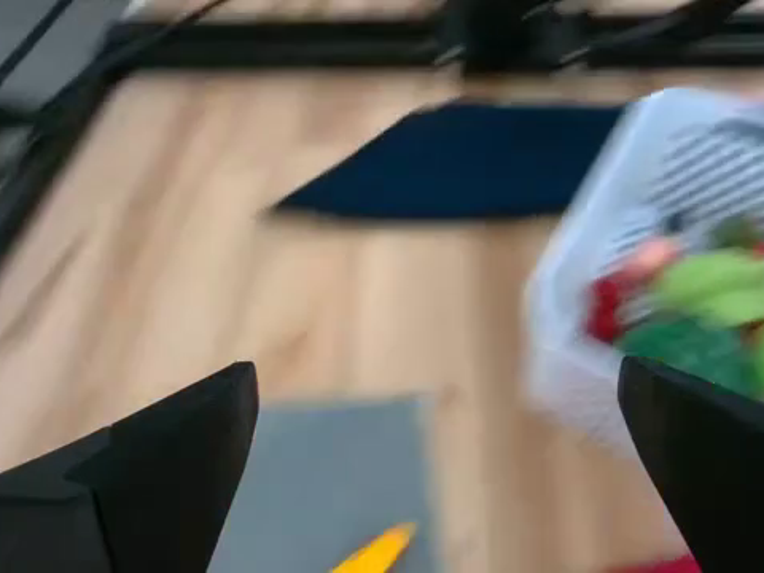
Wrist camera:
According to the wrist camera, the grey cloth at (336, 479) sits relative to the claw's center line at 11.7 cm down.
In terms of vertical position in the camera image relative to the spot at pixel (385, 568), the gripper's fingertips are further up.
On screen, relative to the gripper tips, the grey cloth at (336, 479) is lower.
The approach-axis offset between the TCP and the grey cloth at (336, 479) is 10.9 cm.
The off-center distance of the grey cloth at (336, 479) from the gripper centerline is 3.6 cm left.
